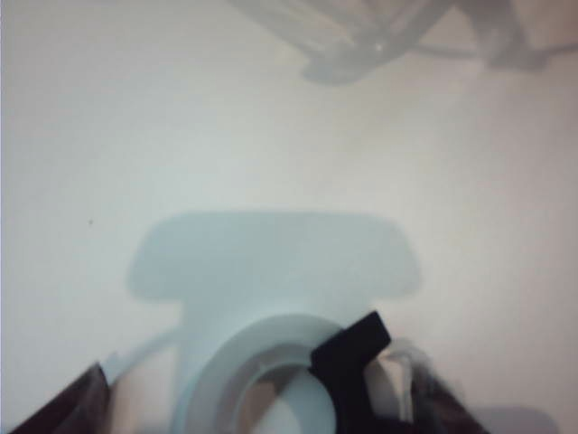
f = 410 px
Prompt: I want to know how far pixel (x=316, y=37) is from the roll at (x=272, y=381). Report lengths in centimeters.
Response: ~12.3 cm

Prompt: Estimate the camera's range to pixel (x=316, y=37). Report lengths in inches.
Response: ~6.2 in

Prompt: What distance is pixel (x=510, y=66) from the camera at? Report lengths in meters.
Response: ~0.159 m

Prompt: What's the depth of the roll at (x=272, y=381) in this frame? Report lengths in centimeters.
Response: ~10.7 cm

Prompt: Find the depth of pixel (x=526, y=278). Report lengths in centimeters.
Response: ~12.6 cm

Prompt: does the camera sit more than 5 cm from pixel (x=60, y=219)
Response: Yes

